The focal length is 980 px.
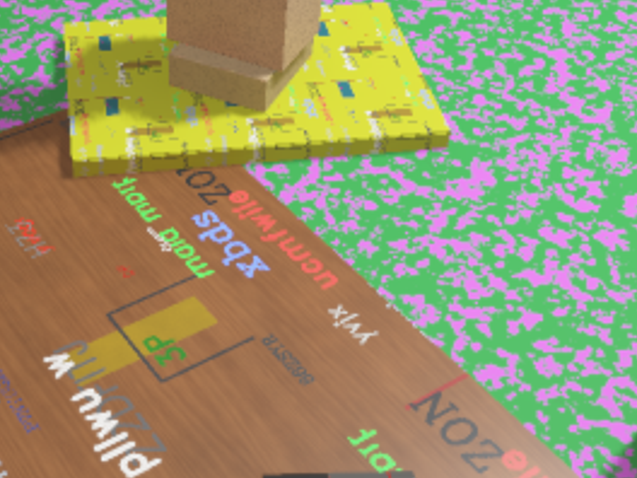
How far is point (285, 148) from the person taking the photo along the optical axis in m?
0.599

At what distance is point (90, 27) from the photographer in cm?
68.1

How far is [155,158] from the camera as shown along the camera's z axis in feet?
1.909

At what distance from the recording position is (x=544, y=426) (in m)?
0.467

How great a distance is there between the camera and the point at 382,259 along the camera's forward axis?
1.789 ft

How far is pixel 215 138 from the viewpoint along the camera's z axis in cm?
59.6

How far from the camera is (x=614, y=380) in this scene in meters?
0.493

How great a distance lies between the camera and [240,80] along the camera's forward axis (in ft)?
2.004
